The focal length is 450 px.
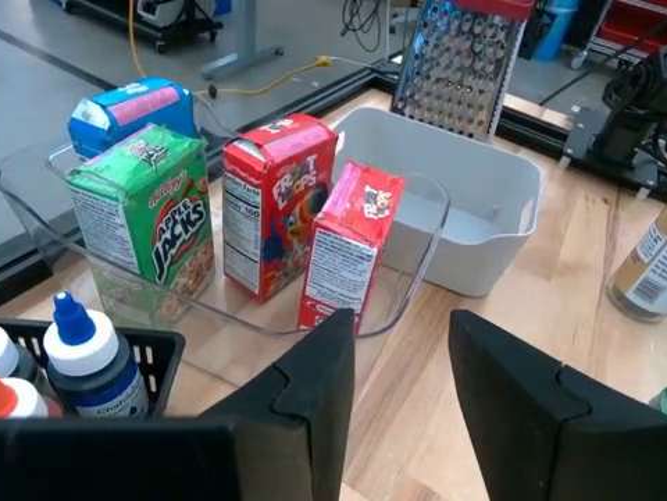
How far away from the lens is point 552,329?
0.376 metres

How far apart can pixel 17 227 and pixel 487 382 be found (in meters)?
1.926

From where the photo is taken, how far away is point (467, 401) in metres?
0.090

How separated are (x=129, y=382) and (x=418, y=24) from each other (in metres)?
0.458

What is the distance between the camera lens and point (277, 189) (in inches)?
11.60

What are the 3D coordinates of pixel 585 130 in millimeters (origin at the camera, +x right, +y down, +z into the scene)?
(377, -180, 646)

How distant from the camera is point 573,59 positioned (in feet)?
12.141

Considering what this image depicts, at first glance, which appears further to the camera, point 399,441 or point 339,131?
point 339,131

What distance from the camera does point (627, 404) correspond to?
0.058 m

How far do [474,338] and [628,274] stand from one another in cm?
38.8

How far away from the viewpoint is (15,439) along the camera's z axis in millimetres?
36

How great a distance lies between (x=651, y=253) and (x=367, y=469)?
30.0 centimetres

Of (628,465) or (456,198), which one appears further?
(456,198)

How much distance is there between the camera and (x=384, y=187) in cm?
28.0

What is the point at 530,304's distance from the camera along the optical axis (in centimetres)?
39.5

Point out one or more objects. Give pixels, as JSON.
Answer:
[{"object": "clear bin", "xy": [40, 195]}]

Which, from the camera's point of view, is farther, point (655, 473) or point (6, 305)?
point (6, 305)

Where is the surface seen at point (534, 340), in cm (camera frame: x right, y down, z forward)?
(16.8, 7.5, 36.4)
